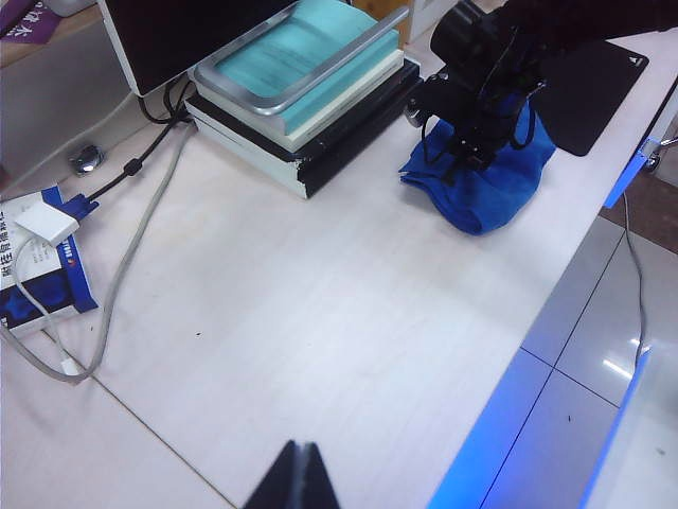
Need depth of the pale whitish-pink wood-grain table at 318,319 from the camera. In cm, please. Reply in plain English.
In camera coordinates, the pale whitish-pink wood-grain table at 318,319 has a depth of 54.5cm.
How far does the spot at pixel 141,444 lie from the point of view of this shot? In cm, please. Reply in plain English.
The camera sees the spot at pixel 141,444 at a depth of 46.4cm.
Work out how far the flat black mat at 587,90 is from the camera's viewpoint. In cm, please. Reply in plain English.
Along the camera's viewing axis, the flat black mat at 587,90 is 78.9cm out.
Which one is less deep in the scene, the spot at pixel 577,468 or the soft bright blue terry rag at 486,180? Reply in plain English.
Looking at the spot at pixel 577,468 and the soft bright blue terry rag at 486,180, what sits nearer the lens is the soft bright blue terry rag at 486,180.
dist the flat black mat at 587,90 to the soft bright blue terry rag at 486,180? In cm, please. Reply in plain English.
The Euclidean distance from the flat black mat at 587,90 to the soft bright blue terry rag at 486,180 measures 30.2cm.
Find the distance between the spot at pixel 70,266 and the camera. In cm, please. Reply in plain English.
Looking through the camera, the spot at pixel 70,266 is about 54.9cm away.
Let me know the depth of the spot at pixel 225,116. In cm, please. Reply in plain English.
Measured from the camera, the spot at pixel 225,116 is 65.8cm away.
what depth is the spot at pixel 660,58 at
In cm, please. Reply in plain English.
The depth at the spot at pixel 660,58 is 85.7cm.
